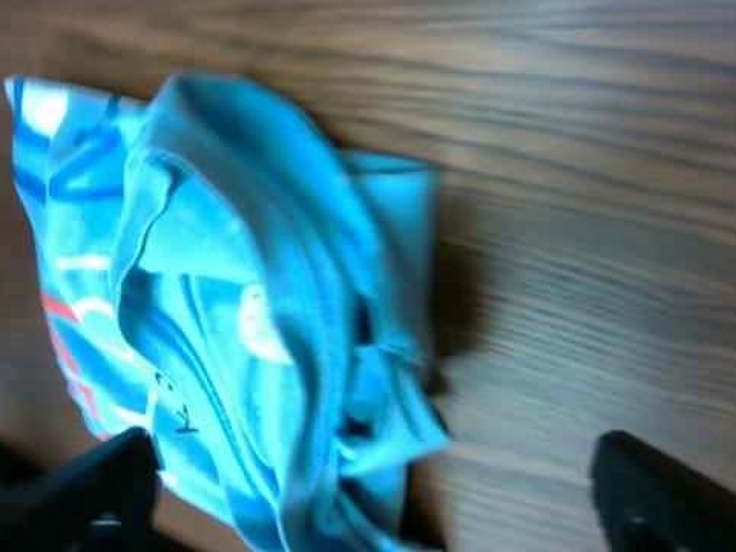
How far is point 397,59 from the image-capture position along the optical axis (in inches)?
6.64

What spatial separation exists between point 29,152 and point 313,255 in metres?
0.148

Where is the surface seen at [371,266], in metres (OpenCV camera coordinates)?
(0.001, -0.003, 0.170)

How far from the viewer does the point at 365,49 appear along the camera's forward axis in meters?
0.172

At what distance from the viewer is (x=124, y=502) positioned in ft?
0.275

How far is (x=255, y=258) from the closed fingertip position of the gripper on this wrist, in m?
0.084

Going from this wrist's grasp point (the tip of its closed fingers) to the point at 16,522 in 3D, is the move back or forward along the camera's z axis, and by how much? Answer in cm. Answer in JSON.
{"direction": "back", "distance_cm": 3.4}

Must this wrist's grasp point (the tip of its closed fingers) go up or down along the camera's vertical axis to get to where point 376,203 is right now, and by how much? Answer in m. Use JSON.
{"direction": "up", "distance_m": 0.060}

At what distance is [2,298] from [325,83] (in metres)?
0.320

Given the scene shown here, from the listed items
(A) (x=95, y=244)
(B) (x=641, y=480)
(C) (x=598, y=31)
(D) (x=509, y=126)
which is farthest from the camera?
(A) (x=95, y=244)

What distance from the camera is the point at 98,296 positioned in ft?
0.736

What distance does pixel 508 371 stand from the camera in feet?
0.654

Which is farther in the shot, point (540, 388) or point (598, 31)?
point (540, 388)

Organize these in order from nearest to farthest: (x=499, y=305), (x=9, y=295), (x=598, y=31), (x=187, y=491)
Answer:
1. (x=598, y=31)
2. (x=499, y=305)
3. (x=187, y=491)
4. (x=9, y=295)

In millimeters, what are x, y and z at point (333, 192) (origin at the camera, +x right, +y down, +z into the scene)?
(-12, -29, 175)

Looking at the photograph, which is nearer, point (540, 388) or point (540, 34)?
point (540, 34)

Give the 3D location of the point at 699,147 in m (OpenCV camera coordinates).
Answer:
(0.096, -0.037, 0.141)

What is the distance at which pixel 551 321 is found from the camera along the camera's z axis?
0.182 m

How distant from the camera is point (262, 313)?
176mm

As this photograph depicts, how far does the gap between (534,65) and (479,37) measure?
0.019m

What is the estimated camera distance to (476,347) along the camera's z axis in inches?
7.92

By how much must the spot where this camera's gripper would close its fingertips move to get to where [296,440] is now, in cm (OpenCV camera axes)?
(-2.7, 2.7, 9.0)

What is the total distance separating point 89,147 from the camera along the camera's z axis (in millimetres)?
201

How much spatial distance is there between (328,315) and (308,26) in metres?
0.104

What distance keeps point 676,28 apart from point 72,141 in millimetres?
219

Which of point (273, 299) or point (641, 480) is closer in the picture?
point (641, 480)

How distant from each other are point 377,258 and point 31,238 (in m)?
0.260
